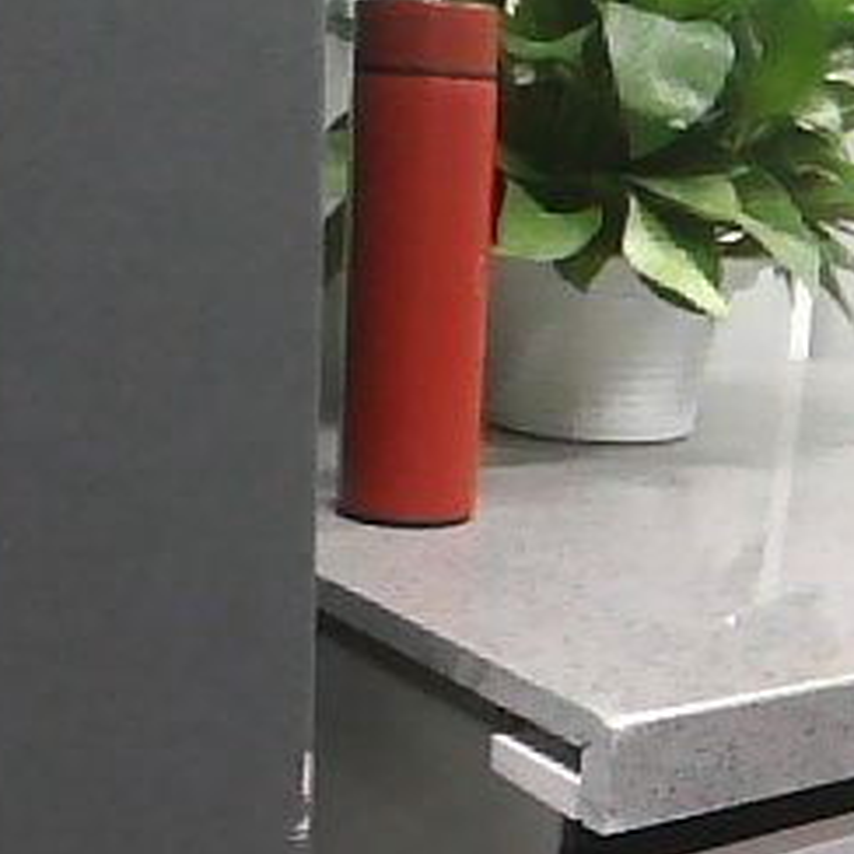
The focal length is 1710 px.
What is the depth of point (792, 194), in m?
1.060
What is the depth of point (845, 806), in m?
0.691
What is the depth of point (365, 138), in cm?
77.4
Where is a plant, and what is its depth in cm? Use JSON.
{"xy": [684, 106], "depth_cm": 92.0}
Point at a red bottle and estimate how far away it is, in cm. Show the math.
Location: (425, 61)
Opposite edges: (411, 524), (429, 3)
Size in the image = √((429 − 411)² + (524 − 3)²) = 521 px
True size ≈ 23.7 cm
Depth = focal length × true size / size in the image = 1710 × 23.7 / 521 = 77.8 cm
